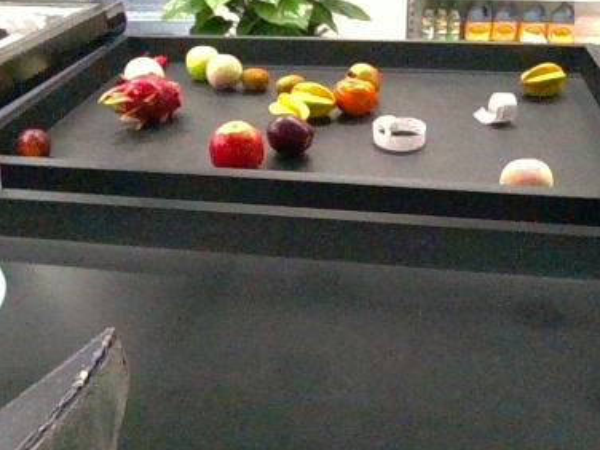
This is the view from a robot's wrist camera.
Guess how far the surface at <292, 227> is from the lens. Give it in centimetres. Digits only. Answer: 85.6
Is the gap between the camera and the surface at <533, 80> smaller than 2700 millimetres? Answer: Yes.
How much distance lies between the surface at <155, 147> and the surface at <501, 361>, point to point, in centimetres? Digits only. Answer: 75.0
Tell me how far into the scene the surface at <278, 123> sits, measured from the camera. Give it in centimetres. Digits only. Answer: 113.6
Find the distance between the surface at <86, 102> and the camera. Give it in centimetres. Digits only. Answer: 138.2
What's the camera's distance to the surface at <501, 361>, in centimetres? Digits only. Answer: 70.1
